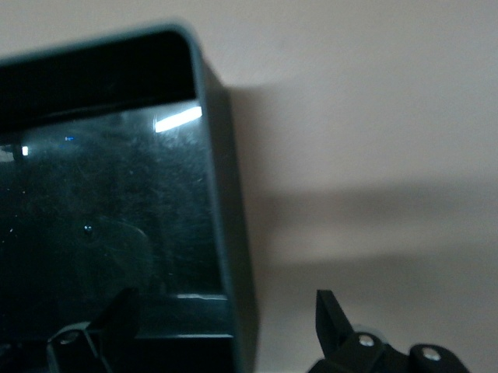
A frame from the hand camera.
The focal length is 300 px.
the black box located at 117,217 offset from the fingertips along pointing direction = 11 cm
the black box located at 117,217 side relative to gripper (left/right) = left
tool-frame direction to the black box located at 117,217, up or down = up
